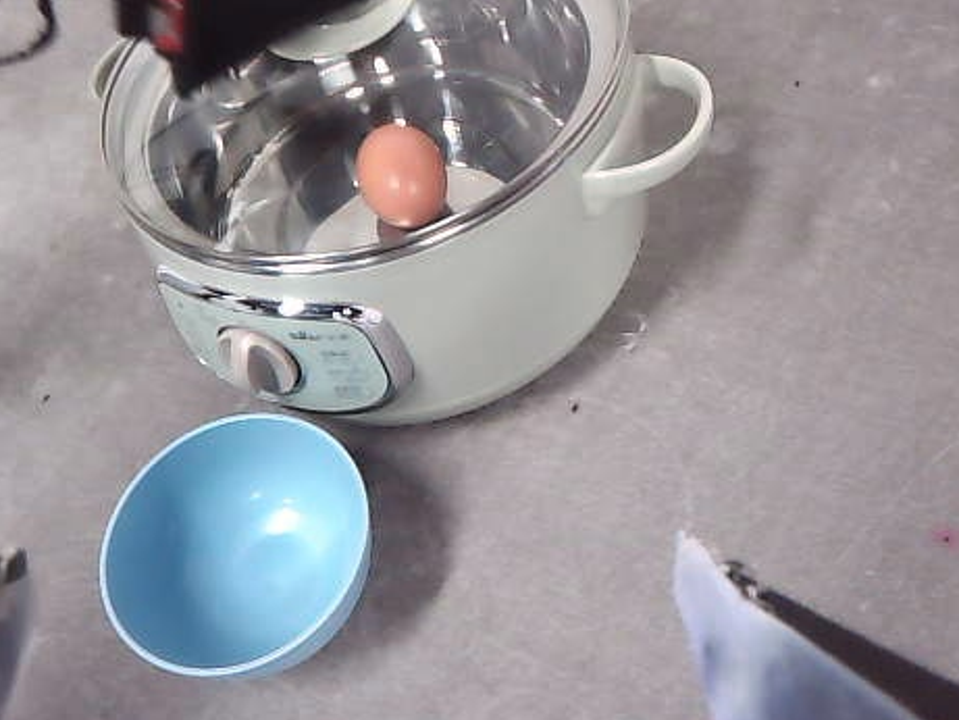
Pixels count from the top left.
(1) How far are the tips of the gripper jaws from the lid @ (485, 42)?
a. 70.4 cm
b. 39.4 cm
Solution: b
(2) How far are the tips of the gripper jaws from the egg @ (398, 167)?
a. 69.7 cm
b. 33.7 cm
Solution: b
